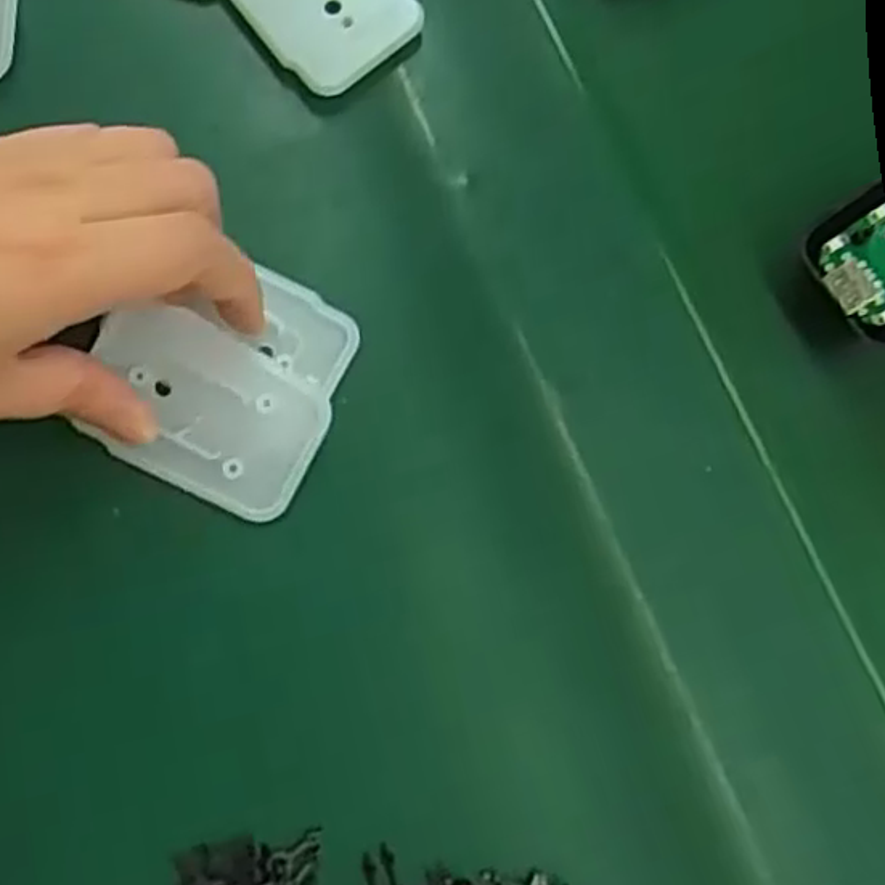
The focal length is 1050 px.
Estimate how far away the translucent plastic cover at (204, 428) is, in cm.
29.6
